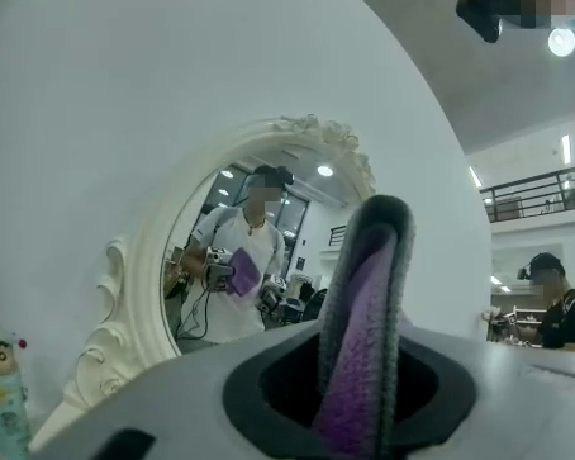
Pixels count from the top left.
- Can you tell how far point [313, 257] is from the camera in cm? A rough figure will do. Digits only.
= 44
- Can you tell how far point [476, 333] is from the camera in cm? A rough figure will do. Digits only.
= 77
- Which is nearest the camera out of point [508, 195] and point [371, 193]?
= point [371, 193]
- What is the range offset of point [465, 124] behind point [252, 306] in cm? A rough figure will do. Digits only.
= 244
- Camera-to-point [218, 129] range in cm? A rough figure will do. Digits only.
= 34
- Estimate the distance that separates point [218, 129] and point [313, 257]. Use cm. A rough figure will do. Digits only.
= 33
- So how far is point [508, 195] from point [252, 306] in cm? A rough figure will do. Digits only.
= 450
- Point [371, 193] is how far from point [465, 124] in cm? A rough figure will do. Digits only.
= 500
